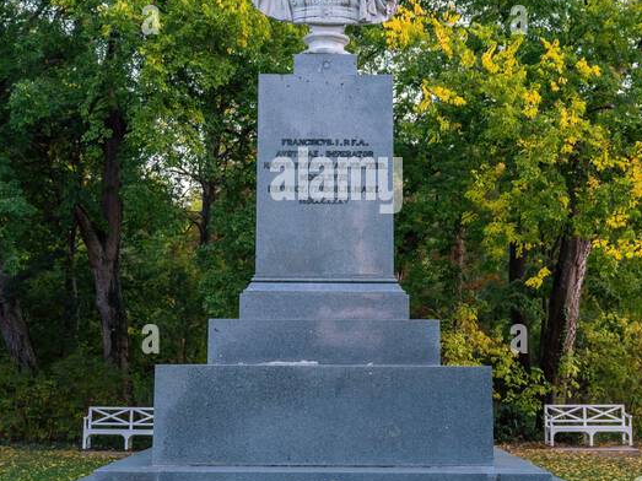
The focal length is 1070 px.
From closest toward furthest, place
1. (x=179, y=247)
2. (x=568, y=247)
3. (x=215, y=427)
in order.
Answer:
(x=215, y=427) < (x=568, y=247) < (x=179, y=247)

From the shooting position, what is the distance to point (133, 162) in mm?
23873

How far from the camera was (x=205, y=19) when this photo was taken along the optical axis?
18.6 m

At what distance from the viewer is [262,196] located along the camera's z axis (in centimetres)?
1128

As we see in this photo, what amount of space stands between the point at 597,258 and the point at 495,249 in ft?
10.8

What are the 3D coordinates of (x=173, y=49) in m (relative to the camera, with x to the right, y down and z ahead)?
(-2.60, -3.37, 18.96)

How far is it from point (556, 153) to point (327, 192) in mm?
7940

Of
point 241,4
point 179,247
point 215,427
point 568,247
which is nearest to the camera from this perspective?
point 215,427

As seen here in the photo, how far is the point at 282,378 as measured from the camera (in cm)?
984

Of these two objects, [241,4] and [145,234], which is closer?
[241,4]

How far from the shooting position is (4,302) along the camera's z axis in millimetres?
23338

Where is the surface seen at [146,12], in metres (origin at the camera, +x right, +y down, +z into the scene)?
(-2.99, -3.91, 18.45)

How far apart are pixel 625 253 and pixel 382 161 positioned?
28.3 ft

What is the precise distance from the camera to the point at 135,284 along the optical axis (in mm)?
26837

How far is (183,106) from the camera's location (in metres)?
19.6

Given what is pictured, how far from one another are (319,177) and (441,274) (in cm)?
1193

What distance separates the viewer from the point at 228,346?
10.5 meters

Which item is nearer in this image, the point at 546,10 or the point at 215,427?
the point at 215,427

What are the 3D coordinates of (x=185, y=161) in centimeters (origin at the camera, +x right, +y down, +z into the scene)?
(-297, -174, 2365)

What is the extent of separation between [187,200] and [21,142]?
905 centimetres

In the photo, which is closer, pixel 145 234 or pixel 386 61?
pixel 386 61

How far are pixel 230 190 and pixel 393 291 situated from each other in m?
11.9

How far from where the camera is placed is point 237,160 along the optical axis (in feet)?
76.4
